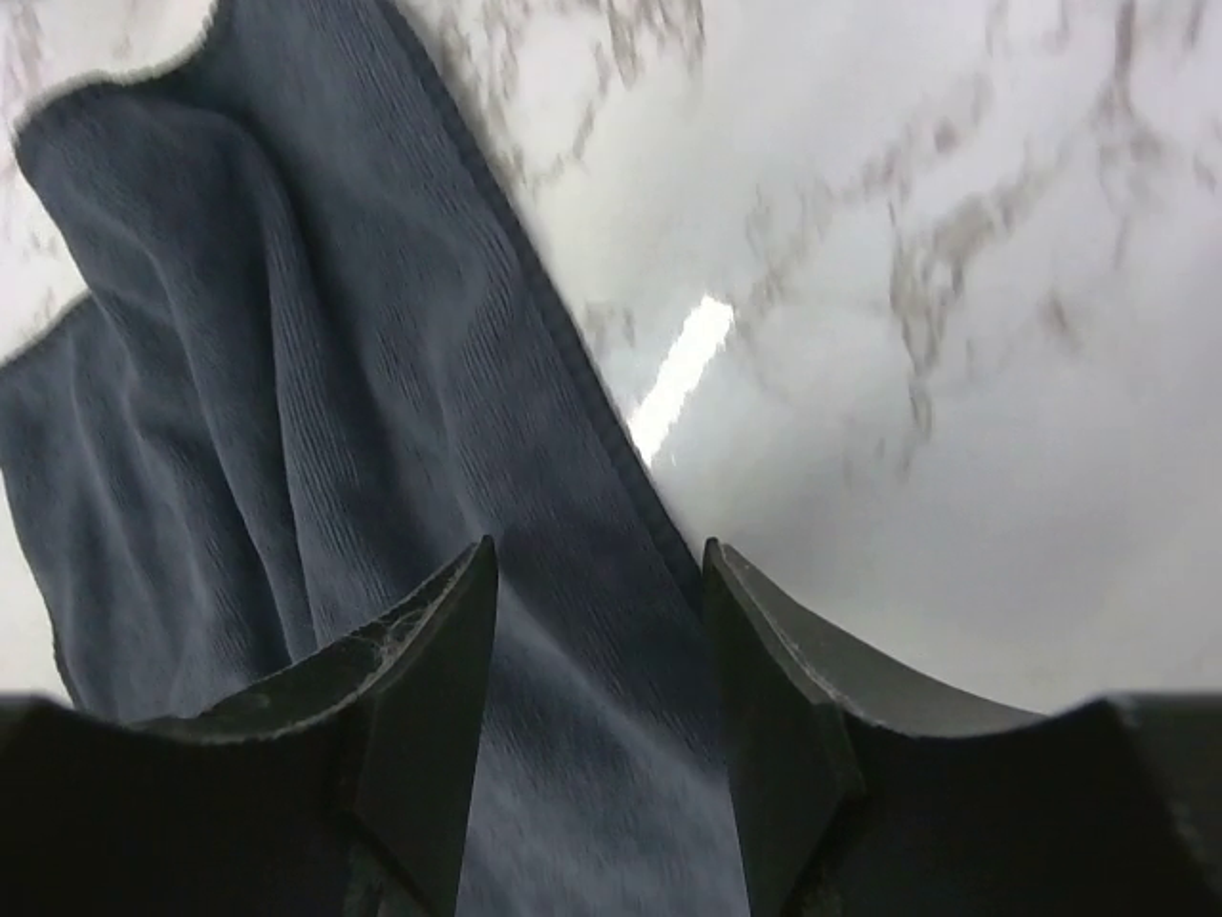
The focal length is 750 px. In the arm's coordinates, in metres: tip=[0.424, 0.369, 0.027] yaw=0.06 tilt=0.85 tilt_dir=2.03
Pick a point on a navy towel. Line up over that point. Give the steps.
Navy towel: at (316, 381)
Going straight down, the gripper lands at: (620, 552)
Gap right in the image ≈ -0.077 m
Gap up in the image ≈ 0.037 m
Image right, in the arm's axes = (cos(yaw), sin(yaw)) = (cos(0.06), sin(0.06)) = (0.998, 0.060)
Image up, in the arm's axes = (-sin(yaw), cos(yaw)) = (-0.060, 0.998)
Move = gap right · image right + gap up · image up = -0.077 · (0.998, 0.060) + 0.037 · (-0.060, 0.998) = (-0.079, 0.032) m
Goal = tip + move = (0.424, 0.369) + (-0.079, 0.032) = (0.345, 0.401) m
Distance to move = √((-0.079)² + 0.032²) = 0.085 m
Lined up to begin with (within 0.02 m)? 0.085 ≥ 0.02, so no
